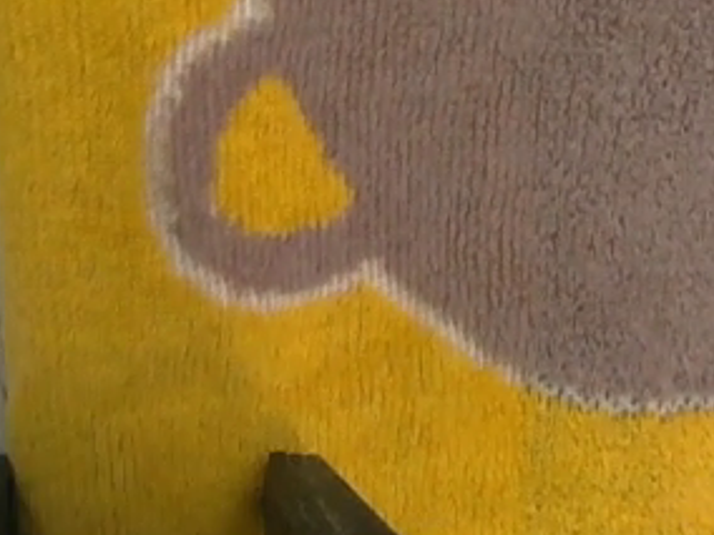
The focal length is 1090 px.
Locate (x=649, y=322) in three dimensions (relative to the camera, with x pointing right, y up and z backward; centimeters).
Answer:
(4.2, -0.8, -16.5)

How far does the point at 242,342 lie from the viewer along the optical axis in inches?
5.80

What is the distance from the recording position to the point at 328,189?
0.490 feet

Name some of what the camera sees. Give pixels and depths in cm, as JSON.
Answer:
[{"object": "mustard-yellow towel", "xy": [629, 357], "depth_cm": 16.5}]

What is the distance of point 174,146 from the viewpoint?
142 mm

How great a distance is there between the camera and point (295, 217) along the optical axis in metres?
0.15

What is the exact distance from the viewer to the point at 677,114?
16.2 cm

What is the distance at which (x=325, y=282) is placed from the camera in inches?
5.93

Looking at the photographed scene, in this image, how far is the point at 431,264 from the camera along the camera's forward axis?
0.508ft

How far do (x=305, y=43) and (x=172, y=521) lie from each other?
0.07 meters

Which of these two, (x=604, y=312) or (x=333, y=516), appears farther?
(x=604, y=312)

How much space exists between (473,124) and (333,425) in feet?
0.15

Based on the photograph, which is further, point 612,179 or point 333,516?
point 612,179

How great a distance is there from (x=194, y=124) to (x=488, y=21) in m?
0.04

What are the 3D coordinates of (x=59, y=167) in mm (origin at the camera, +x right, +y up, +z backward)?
(-39, 13, -138)

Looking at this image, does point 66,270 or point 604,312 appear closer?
point 66,270

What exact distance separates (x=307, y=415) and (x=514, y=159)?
0.04 meters

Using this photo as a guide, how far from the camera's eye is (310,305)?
0.493 feet
